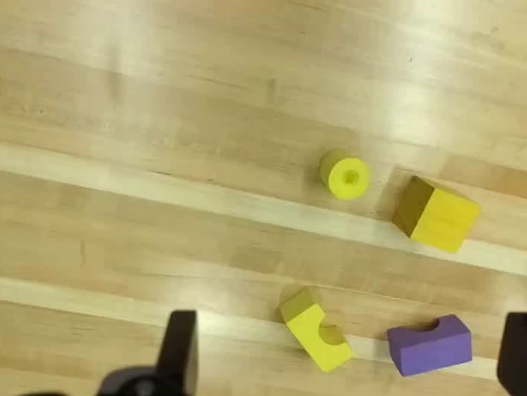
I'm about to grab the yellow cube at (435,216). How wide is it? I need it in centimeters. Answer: around 6.8 cm
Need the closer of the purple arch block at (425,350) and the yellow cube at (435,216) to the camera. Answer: the yellow cube
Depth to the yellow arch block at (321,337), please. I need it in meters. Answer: around 0.553 m
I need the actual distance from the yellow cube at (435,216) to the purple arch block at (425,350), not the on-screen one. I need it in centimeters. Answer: around 15.1 cm
